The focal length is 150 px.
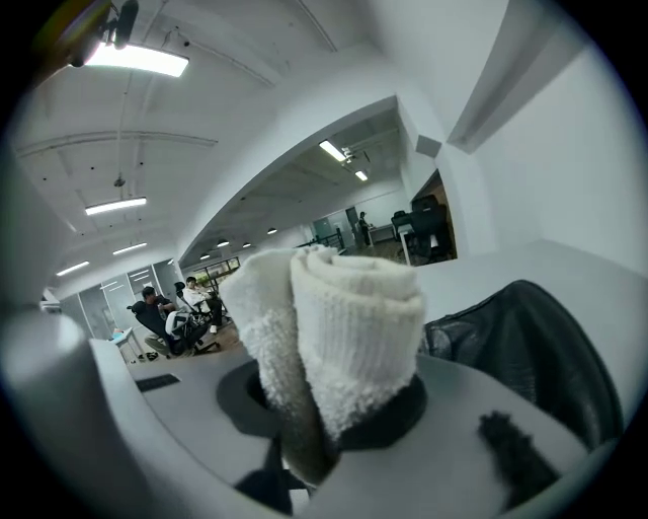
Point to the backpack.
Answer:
(537,355)

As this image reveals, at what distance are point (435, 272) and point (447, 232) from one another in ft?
5.51

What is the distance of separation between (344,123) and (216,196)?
257.2 cm

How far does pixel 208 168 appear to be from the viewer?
2.38 meters

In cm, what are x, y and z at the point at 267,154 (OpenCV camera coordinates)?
(-76.1, -138.8, 168.2)

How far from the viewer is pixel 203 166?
7.957 ft

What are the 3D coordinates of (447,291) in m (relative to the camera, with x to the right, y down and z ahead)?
(0.348, 0.088, 0.368)

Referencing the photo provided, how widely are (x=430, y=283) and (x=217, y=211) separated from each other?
3327mm

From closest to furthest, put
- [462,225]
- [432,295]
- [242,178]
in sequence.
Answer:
[432,295] < [462,225] < [242,178]

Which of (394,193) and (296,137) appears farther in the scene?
(394,193)

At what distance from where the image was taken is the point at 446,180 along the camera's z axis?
1106 mm

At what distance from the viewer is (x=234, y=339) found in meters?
2.06

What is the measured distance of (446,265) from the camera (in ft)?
1.76

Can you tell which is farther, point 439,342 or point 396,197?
point 396,197

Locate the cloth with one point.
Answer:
(344, 325)

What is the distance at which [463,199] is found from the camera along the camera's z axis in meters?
0.89

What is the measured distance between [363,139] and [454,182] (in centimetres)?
267.6

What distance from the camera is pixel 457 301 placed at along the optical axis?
308 millimetres

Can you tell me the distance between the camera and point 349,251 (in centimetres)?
469.7
